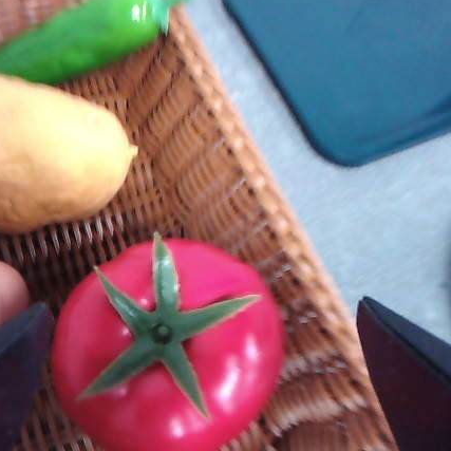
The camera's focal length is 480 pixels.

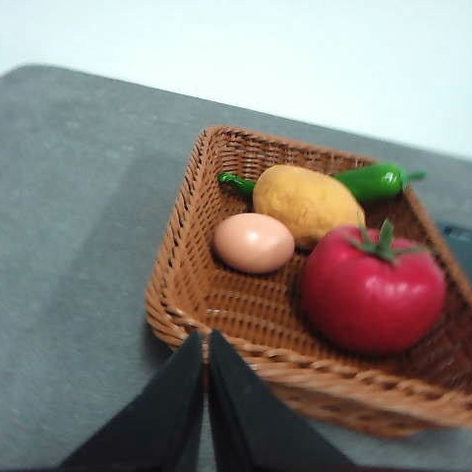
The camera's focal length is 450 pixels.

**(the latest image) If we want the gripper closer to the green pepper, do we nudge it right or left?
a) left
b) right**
b

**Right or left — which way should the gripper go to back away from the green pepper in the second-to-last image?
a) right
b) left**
a

